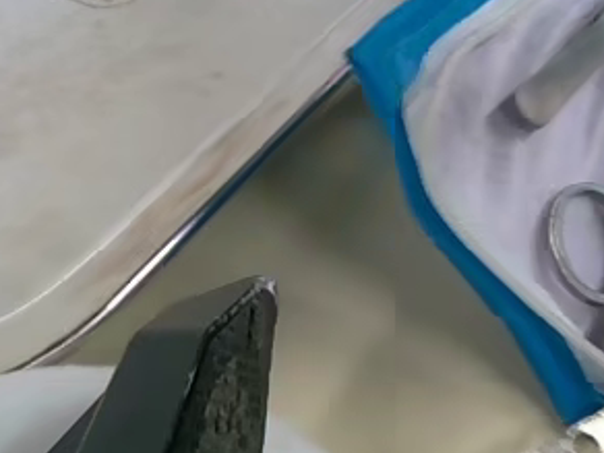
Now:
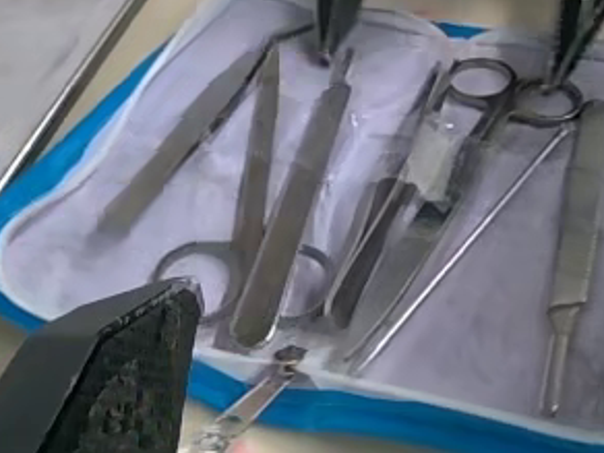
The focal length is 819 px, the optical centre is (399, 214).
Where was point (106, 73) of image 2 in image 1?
hidden
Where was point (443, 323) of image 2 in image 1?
out of view
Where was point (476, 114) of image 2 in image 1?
out of view
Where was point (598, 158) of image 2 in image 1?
out of view
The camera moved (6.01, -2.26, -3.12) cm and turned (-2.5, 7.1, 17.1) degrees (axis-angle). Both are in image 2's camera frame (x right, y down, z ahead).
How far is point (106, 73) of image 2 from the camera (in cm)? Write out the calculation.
In image 1: hidden, so can't triangulate
Estimated depth ≈ 27.9 cm
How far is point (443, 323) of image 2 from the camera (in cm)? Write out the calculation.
In image 1: out of view, so can't triangulate
Estimated depth ≈ 19.7 cm
